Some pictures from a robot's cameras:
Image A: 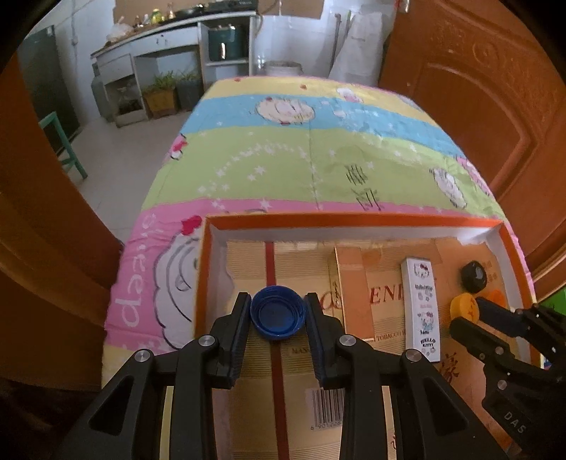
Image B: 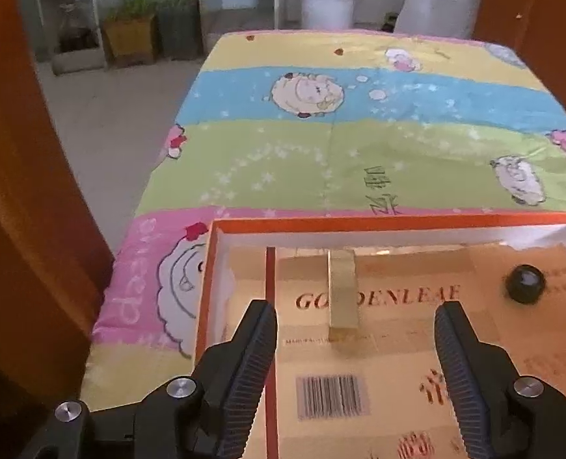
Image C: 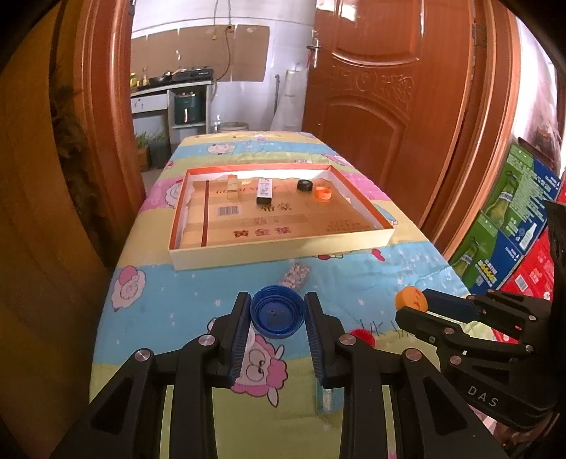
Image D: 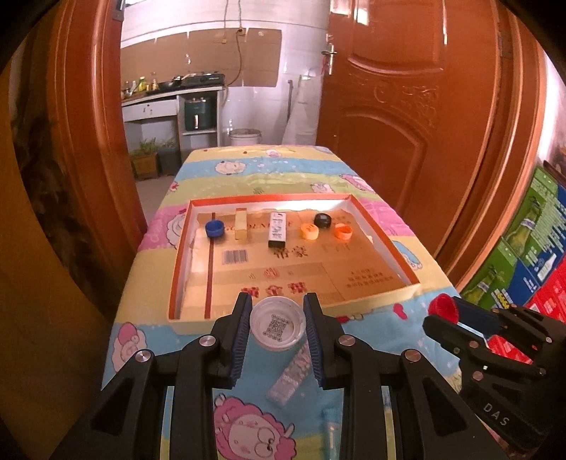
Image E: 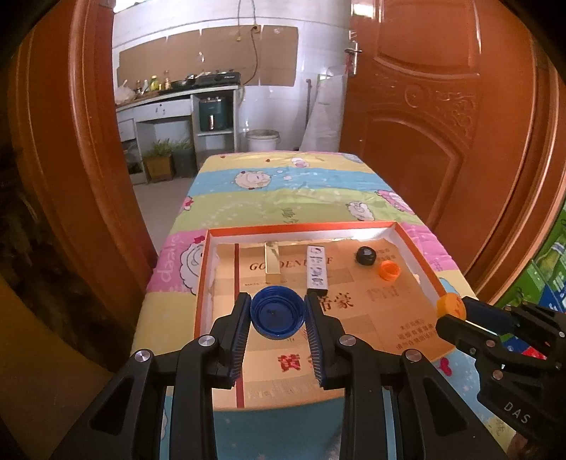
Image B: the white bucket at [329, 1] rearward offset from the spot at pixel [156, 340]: 123.0 cm
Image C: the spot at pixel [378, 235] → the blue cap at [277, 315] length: 22.7 cm
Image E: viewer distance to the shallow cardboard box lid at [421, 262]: 26.7 cm
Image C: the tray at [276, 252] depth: 25.4 cm
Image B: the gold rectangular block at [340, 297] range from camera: 24.3 cm
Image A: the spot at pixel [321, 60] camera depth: 134.6 cm
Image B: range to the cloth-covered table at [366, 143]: 37.6 cm
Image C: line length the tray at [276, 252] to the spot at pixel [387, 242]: 17.3 cm
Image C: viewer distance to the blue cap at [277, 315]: 11.1 cm
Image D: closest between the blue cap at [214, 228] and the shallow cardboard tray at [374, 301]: the shallow cardboard tray
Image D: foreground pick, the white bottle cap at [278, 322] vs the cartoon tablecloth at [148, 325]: the white bottle cap
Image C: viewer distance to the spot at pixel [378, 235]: 28.3 cm
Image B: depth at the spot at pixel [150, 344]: 24.7 cm
